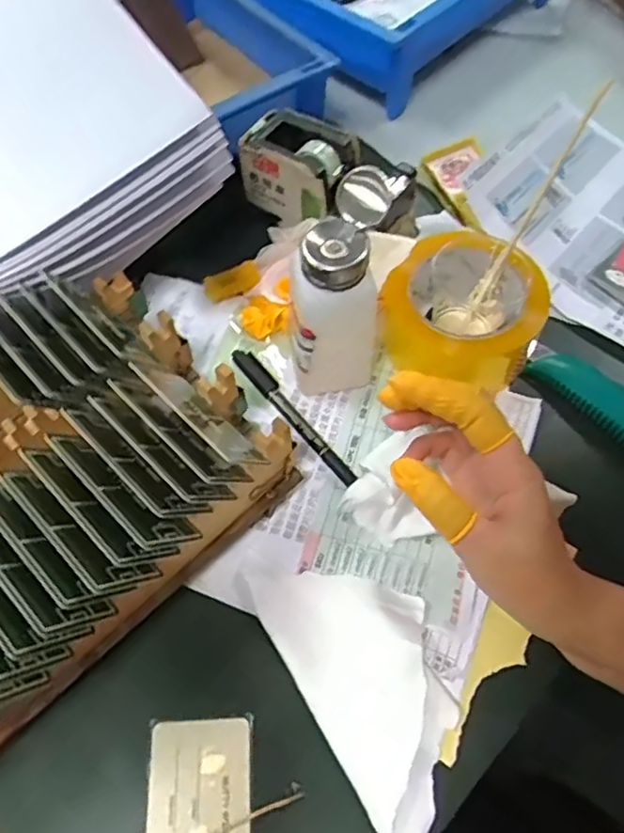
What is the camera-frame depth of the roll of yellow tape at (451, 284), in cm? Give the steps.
Edge pixels: (379, 311), (549, 311)
Real span parallel to the image plane ≈ 12.0 cm
Span in the image = 549 - 379 = 170 px
Focal length ≈ 640 px
Depth = focal length · real span / span in the image = 640 · 12.0 / 170 = 45.2 cm
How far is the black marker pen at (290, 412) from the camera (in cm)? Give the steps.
Edge pixels: (235, 350), (353, 483)
Real span parallel to the image plane ≈ 12.6 cm
Span in the image = √((353 - 235)² + (483 - 350)²) = 178 px
Depth = focal length · real span / span in the image = 640 · 12.6 / 178 = 45.3 cm
